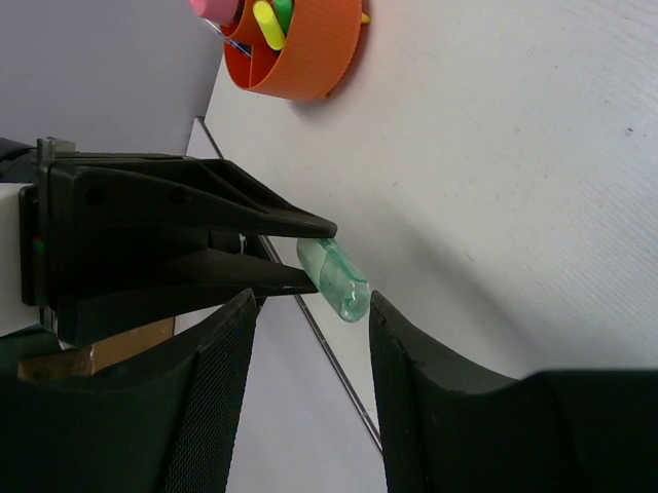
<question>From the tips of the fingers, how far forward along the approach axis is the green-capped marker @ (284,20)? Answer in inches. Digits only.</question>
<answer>11.6</answer>
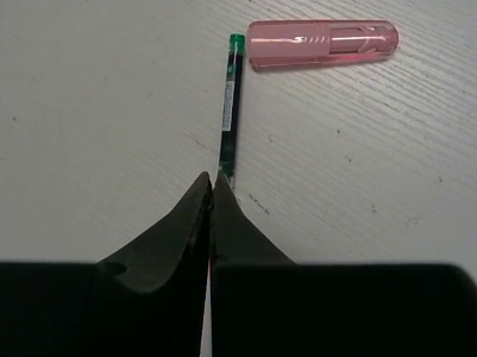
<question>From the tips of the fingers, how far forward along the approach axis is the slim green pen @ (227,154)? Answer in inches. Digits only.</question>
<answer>3.3</answer>
